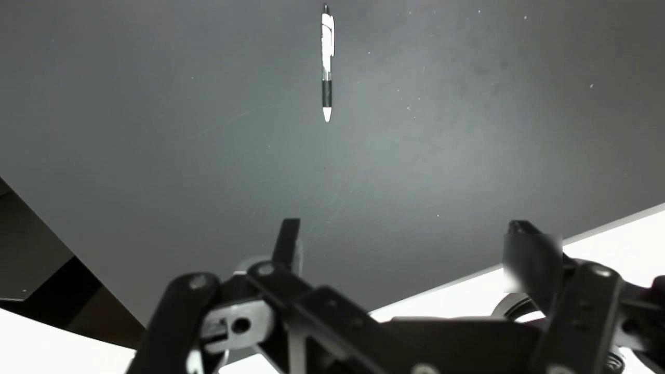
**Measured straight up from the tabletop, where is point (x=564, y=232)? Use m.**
0.000

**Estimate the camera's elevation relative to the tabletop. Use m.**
0.506

